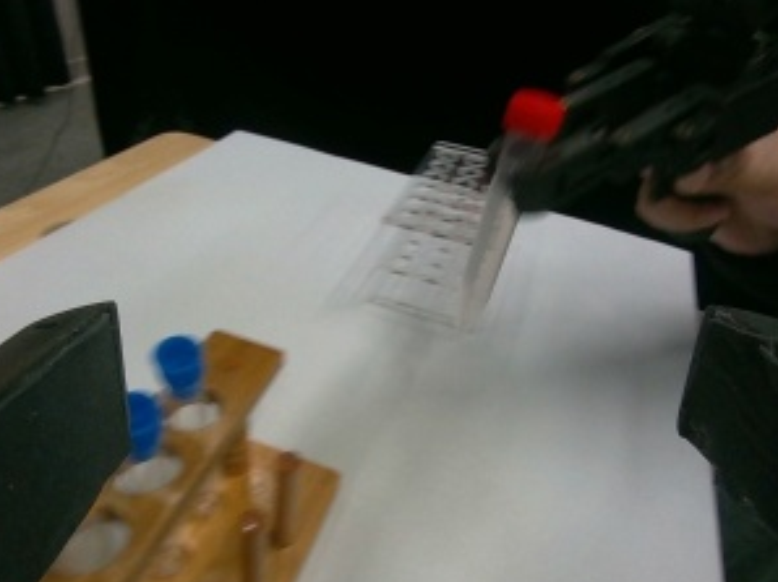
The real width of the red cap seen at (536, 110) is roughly 2 cm.
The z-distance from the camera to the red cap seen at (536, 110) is 22 cm.
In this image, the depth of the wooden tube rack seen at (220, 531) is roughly 26 cm.
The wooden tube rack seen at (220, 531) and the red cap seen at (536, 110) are 22 cm apart.
